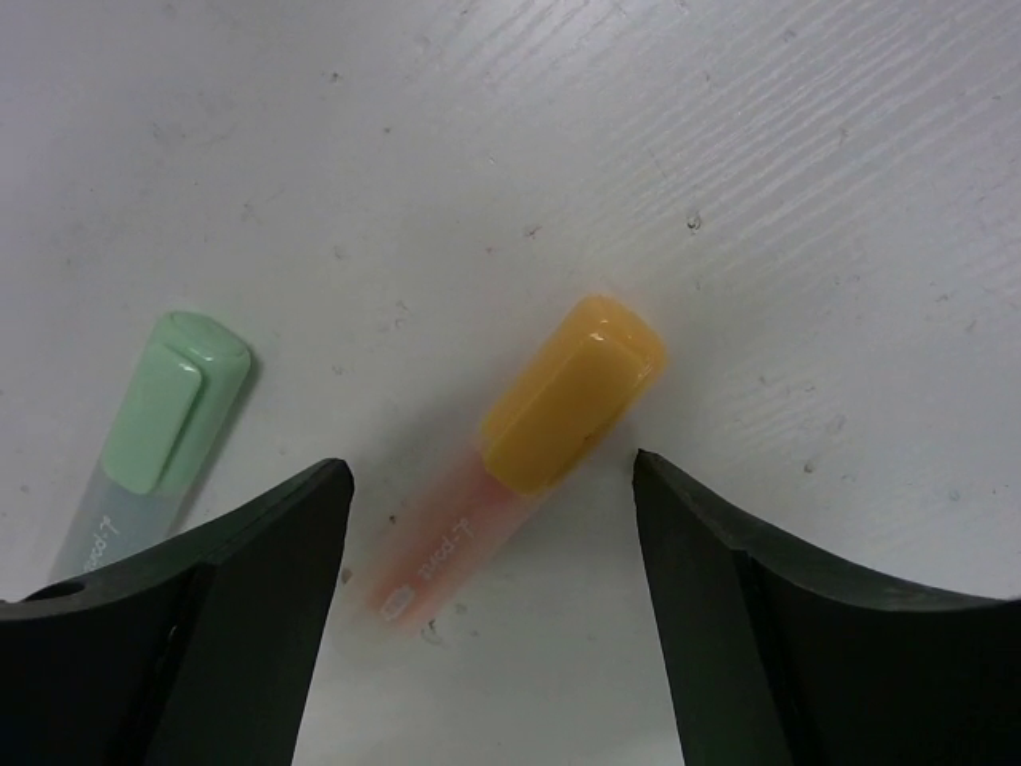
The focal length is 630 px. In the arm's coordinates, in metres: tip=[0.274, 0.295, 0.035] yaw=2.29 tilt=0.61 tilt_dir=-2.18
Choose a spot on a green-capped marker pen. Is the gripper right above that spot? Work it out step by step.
Green-capped marker pen: at (152, 433)
Where the gripper would land: (491, 469)
Gap right in the image ≈ -0.083 m
Gap up in the image ≈ 0.009 m
Image right, in the arm's axes = (cos(yaw), sin(yaw)) = (cos(2.29), sin(2.29)) = (-0.659, 0.752)
Image up, in the arm's axes = (-sin(yaw), cos(yaw)) = (-0.752, -0.659)
Move = gap right × image right + gap up × image up = -0.083 × (-0.659, 0.752) + 0.009 × (-0.752, -0.659) = (0.048, -0.068) m
Target = tip + move = (0.274, 0.295) + (0.048, -0.068) = (0.322, 0.227) m
Length of the move = √(0.048² + (-0.068)²) = 0.083 m
Lined up (within 0.02 m)? 0.083 ≥ 0.02, so no
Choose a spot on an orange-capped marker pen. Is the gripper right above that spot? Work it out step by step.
Orange-capped marker pen: at (551, 433)
Where the gripper would land: (491, 469)
Gap right in the image ≈ 0.015 m
Gap up in the image ≈ 0.012 m
Image right, in the arm's axes = (cos(yaw), sin(yaw)) = (cos(2.29), sin(2.29)) = (-0.659, 0.752)
Image up, in the arm's axes = (-sin(yaw), cos(yaw)) = (-0.752, -0.659)
Move = gap right × image right + gap up × image up = 0.015 × (-0.659, 0.752) + 0.012 × (-0.752, -0.659) = (-0.019, 0.003) m
Target = tip + move = (0.274, 0.295) + (-0.019, 0.003) = (0.255, 0.298) m
Length of the move = √((-0.019)² + 0.003²) = 0.019 m
Lined up (within 0.02 m)? 0.019 < 0.02, so yes
